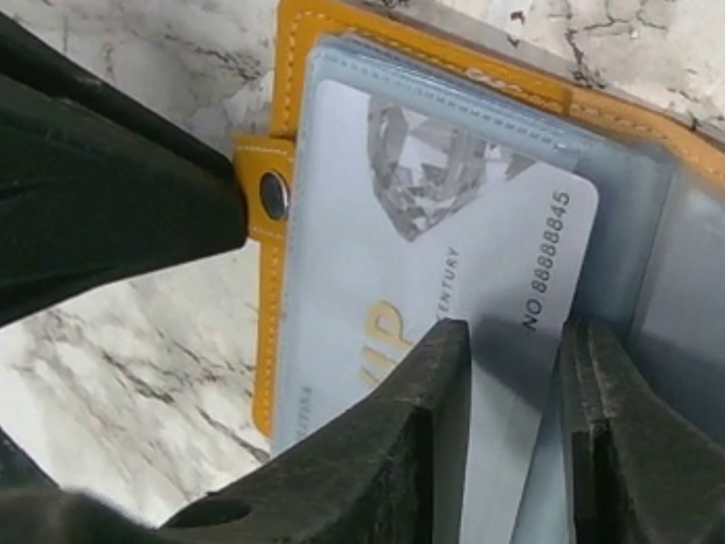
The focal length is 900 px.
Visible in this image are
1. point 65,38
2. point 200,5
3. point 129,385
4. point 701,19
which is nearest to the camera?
point 701,19

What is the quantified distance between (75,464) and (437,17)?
0.206 metres

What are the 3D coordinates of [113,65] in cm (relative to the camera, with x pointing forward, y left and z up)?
(23.1, 5.8, 5.0)

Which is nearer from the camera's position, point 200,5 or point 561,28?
point 561,28

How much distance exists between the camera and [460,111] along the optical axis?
14.1cm

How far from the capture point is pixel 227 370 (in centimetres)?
23.5

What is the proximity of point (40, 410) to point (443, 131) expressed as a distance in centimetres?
21.1

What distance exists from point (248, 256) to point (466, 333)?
86 mm

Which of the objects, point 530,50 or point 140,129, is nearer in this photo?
point 530,50

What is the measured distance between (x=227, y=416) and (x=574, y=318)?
12.3 centimetres

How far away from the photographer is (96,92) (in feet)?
0.581

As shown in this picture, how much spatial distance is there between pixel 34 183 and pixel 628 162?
3.97 inches

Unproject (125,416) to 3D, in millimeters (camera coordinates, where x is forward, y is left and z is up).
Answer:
(276, 64, -40)

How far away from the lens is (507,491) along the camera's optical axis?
16.0cm

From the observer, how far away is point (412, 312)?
16.1 cm

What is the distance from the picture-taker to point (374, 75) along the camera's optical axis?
0.488 feet

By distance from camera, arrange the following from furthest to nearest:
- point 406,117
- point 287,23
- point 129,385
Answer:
1. point 129,385
2. point 287,23
3. point 406,117

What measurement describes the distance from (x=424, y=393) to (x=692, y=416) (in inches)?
1.88

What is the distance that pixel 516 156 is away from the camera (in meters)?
0.137

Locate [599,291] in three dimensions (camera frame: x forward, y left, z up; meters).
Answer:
(0.137, -0.037, -0.003)

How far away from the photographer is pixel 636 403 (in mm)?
100

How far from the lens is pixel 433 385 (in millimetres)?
112

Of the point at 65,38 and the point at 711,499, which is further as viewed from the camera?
the point at 65,38
